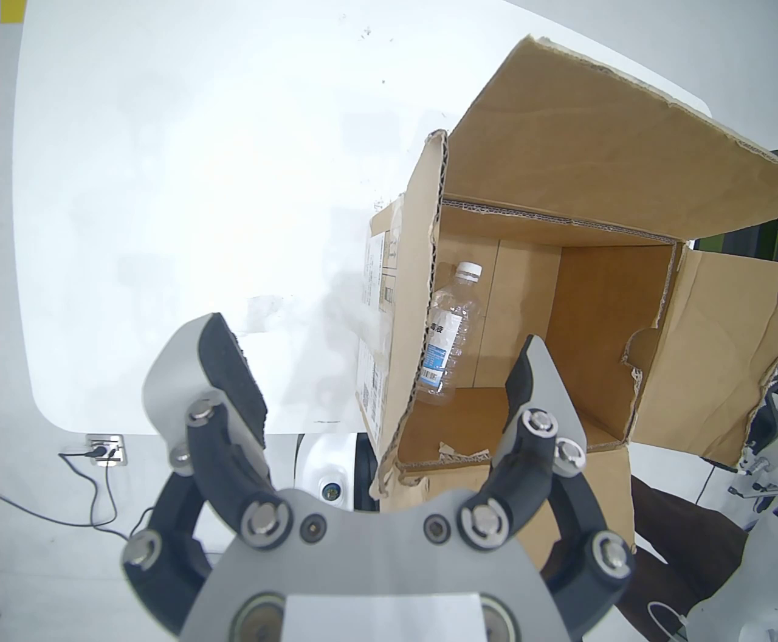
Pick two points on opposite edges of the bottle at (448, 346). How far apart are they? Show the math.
True span ≈ 17.9 cm
Edges: (438, 404), (463, 262)
Span in the image = √((463 - 438)² + (404 - 262)²) = 144 px
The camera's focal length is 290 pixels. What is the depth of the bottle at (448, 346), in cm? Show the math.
Distance from the camera = focal length · true span / span in the image = 290 · 17.9 / 144 = 36.0 cm
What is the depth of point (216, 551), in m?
1.056
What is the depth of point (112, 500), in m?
0.958
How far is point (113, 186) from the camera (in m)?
0.292
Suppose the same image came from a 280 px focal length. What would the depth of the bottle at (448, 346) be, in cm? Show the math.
Distance from the camera = focal length · true span / span in the image = 280 · 17.9 / 144 = 34.8 cm
